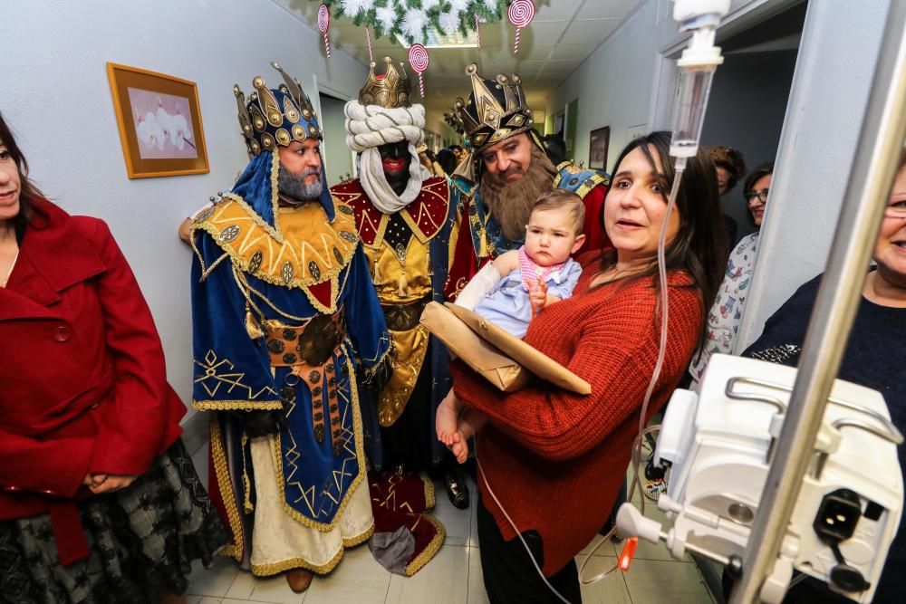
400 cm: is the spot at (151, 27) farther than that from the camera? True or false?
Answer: false
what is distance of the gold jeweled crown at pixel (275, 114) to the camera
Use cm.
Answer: 151.5 cm
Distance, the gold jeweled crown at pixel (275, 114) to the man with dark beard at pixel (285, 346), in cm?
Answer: 68.6 cm
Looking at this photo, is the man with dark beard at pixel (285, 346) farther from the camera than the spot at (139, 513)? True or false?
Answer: true
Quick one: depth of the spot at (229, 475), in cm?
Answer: 167.6 cm
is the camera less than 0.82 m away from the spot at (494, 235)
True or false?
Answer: false
